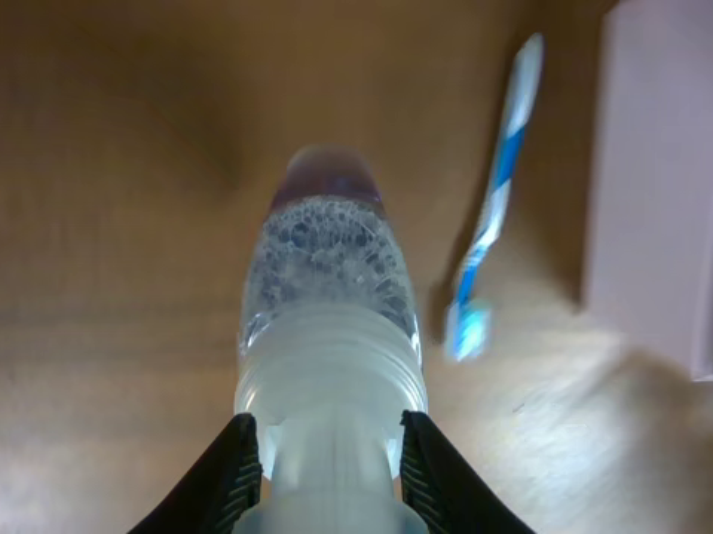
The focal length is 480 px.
**If the toothbrush at (x=471, y=312) tows the bottle at (x=329, y=335) behind it, which way is the pair heading in the image, right or left?**
Right

**Someone who gets it wrong says the toothbrush at (x=471, y=312) is on which side of the gripper in the camera view, right or left?**
Left

